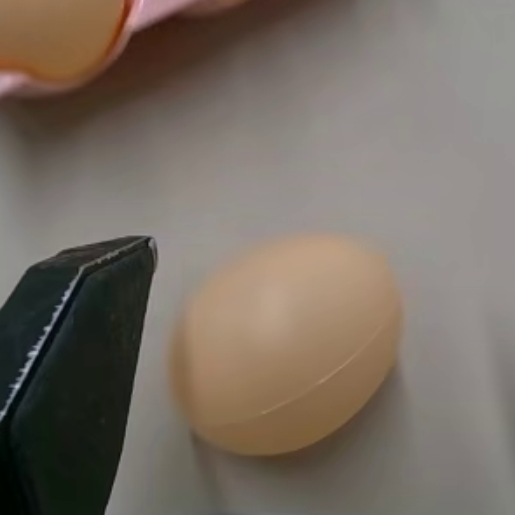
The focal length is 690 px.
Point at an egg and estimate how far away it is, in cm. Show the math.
Pixel: (283, 348)
Endpoints: (178, 405), (394, 284)
Size in pixels = √((394 − 178)² + (405 − 284)²) = 248 px
Physical size ≈ 4.5 cm
Distance from the camera = focal length × physical size / size in pixels = 690 × 4.5 / 248 = 12.5 cm
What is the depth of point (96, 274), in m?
0.076
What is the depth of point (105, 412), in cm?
7.7
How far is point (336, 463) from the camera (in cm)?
12.9
